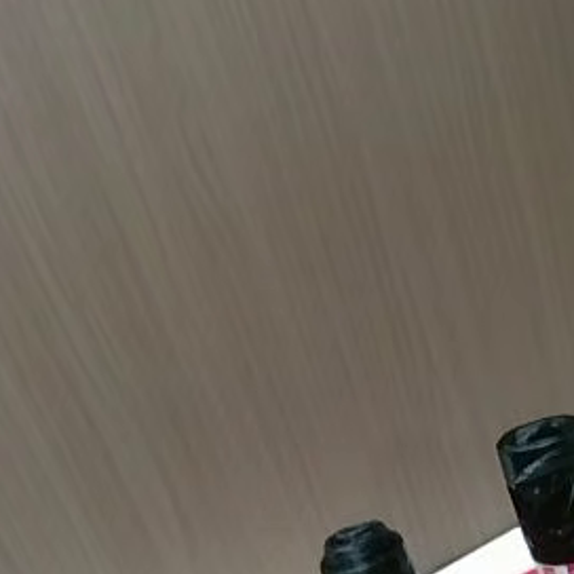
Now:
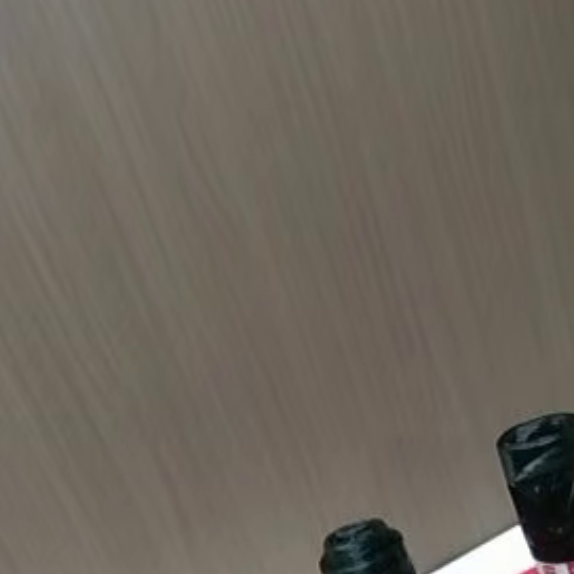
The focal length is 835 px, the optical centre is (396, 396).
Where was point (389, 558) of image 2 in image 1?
[389, 560]
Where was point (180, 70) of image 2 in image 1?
[180, 72]
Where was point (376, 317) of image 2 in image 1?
[376, 319]
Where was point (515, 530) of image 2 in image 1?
[516, 532]
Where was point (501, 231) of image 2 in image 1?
[501, 232]
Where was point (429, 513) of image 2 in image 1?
[430, 515]
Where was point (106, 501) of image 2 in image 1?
[107, 502]
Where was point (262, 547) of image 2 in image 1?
[263, 548]
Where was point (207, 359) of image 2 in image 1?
[208, 361]
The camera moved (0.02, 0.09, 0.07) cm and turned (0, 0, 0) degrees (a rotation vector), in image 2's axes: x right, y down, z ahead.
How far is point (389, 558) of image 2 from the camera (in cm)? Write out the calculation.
In image 1: (389, 560)
Lens distortion: small
With the camera's turn undone = (389, 560) rotated by (0, 0, 0) degrees = (389, 560)
Disparity in y = 560 - 558 = 2 px, too small to triangulate
Estimated depth ≈ 39.0 cm
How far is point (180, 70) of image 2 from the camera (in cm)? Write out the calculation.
In image 1: (180, 72)
Lens distortion: small
With the camera's turn undone = (180, 72) rotated by (0, 0, 0) degrees = (180, 72)
Disparity in y = 72 - 70 = 2 px, too small to triangulate
Estimated depth ≈ 50.9 cm
